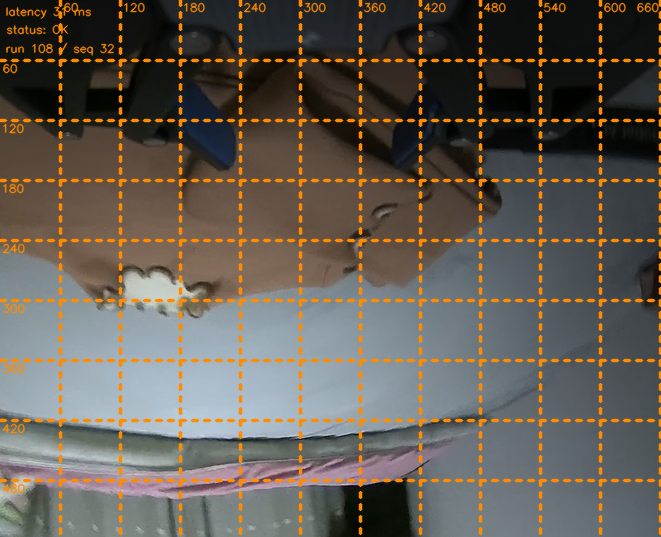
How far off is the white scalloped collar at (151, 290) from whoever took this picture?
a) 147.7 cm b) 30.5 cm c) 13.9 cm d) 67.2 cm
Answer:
b
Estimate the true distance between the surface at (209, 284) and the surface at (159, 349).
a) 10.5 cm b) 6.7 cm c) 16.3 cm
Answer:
c
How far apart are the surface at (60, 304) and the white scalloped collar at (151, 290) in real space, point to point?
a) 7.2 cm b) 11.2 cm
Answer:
b
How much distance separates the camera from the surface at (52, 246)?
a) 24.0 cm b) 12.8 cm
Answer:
a
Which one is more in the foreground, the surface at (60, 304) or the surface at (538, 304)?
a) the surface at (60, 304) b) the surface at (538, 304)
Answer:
a
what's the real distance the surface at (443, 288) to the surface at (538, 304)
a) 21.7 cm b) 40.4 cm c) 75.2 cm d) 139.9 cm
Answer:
a
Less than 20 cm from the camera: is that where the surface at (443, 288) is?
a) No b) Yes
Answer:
a
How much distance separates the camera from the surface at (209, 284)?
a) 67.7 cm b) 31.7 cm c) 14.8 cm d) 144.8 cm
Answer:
b
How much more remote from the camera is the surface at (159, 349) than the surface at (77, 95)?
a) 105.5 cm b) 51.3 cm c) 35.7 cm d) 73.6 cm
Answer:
c
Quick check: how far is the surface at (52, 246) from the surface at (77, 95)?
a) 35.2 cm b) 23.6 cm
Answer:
b
